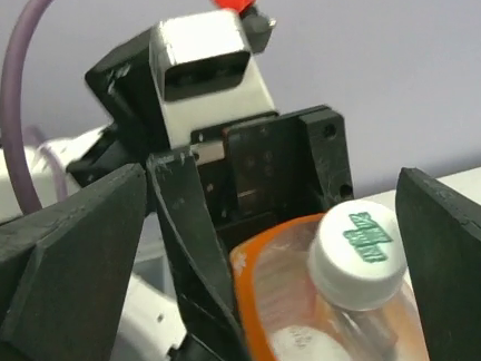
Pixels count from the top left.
### Ignoring the half of the frame that the white cap near (356, 251) is in, which half remains to look at, right or left?
Left

### If you cut the photo in half but wanted to keep the bottle near (330, 320), which half would you keep, left or right?
Right

